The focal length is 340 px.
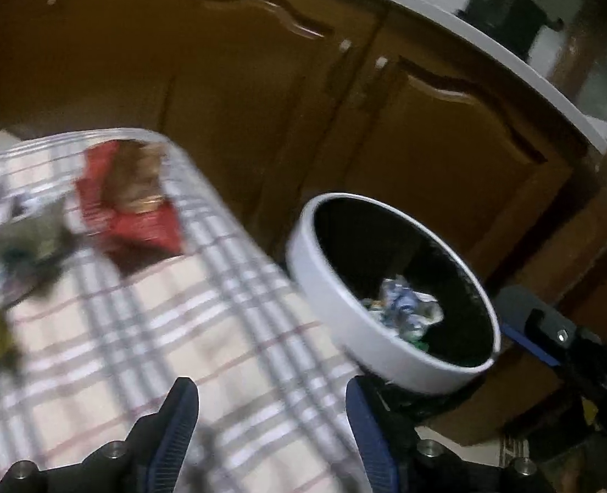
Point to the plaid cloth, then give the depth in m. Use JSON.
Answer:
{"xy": [135, 338], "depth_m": 0.139}

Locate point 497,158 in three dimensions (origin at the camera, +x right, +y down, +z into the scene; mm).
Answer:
(317, -150, 485)

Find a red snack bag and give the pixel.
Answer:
[129,207]

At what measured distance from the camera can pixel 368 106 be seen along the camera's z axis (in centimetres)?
54.6

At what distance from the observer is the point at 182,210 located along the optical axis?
0.656ft

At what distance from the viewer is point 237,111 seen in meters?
0.63

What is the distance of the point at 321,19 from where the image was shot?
0.50m

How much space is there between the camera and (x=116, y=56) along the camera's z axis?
0.64 meters

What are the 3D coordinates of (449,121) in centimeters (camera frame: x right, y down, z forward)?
(23.7, -20.6, 49.7)

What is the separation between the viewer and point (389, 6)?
45.2 centimetres

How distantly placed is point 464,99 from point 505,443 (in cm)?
100.0

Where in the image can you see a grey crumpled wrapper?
[30, 240]

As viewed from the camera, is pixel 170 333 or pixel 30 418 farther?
pixel 170 333

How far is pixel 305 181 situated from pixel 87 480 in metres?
0.63

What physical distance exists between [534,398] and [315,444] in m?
0.76

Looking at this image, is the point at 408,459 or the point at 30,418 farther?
the point at 30,418

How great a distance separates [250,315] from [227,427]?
59 mm

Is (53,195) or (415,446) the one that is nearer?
(415,446)

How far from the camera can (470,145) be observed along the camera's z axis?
49.8cm

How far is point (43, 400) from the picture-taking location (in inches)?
3.95
